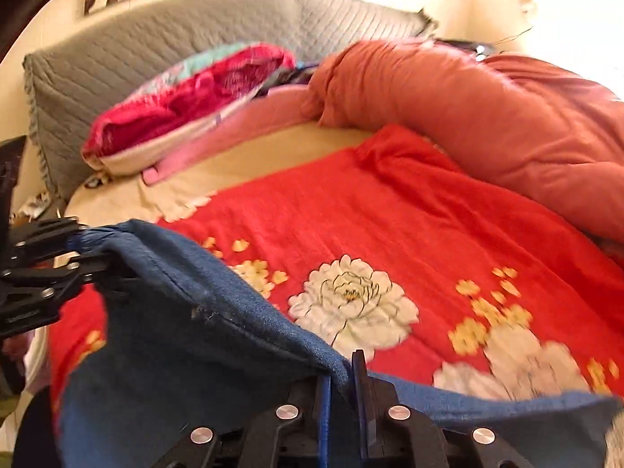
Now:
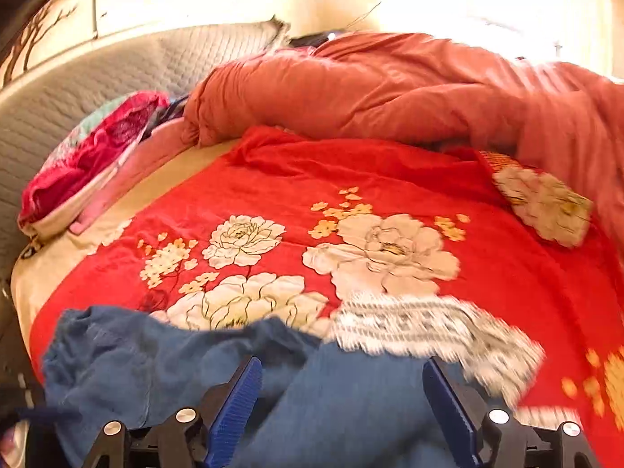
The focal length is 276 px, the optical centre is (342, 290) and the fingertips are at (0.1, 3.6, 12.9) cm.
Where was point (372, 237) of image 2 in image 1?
[524, 375]
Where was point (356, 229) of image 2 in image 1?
[509, 354]
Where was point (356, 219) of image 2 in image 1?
[512, 334]
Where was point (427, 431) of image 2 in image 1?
out of view
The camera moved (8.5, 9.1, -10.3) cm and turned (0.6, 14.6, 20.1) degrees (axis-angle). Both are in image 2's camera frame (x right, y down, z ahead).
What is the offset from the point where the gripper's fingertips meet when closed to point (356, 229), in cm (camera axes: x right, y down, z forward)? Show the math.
In image 1: (509, 354)
Lens distortion: too large to triangulate
Depth by eye ≈ 34.3 cm
Right of the camera ≈ 1.9 cm
Down from the camera ≈ -7.8 cm
Offset = (right, down, depth) − fingertips = (1.9, -7.8, 34.3) − (0.1, 3.6, 12.9) = (1.8, -11.4, 21.4) cm
Would the fingertips close on that exact spot? no
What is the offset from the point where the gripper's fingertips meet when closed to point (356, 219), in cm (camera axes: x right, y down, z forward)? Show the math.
In image 1: (512, 334)
Lens distortion: too large to triangulate
Depth by eye ≈ 35.8 cm
Right of the camera ≈ 2.0 cm
Down from the camera ≈ -9.5 cm
Offset = (right, down, depth) − fingertips = (2.0, -9.5, 35.8) − (0.1, 3.6, 12.9) = (1.9, -13.1, 22.9) cm
Would the fingertips close on that exact spot? no
